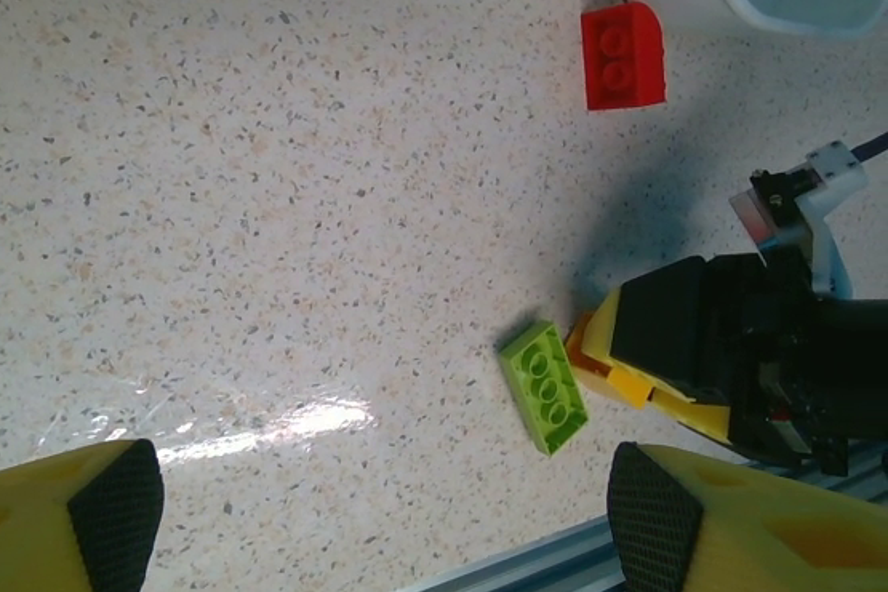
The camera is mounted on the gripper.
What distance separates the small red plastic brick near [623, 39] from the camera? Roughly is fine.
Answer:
11 inches, roughly.
